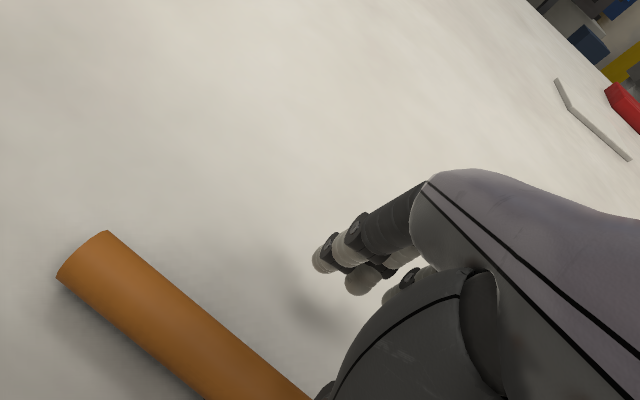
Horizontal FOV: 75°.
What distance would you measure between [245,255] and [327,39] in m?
0.35

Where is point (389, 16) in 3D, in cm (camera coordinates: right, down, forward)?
(11.8, -31.1, 70.3)

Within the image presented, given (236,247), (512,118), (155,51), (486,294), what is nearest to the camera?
(486,294)

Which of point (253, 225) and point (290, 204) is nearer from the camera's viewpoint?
point (253, 225)

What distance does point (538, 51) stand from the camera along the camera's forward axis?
1408 mm

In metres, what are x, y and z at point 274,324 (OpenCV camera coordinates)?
(-0.027, 0.074, 0.246)

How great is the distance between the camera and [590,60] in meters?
2.40

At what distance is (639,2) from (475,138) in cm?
465.0

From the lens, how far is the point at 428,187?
0.12m

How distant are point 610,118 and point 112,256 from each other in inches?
68.45

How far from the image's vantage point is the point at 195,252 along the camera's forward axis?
243mm

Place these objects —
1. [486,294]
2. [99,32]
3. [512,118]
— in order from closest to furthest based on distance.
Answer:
[486,294] → [99,32] → [512,118]

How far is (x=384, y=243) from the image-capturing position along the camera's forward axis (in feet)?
0.49

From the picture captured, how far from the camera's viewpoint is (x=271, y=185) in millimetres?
311

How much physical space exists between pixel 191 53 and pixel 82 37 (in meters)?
0.08

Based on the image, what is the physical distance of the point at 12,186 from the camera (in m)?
0.21

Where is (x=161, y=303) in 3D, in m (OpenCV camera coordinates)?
(-0.071, 0.046, 0.185)

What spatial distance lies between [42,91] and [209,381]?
196 mm

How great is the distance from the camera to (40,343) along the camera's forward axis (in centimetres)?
17.7

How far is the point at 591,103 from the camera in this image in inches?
55.91

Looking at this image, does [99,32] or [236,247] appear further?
[99,32]

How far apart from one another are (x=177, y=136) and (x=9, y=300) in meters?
0.14

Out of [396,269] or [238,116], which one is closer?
[396,269]
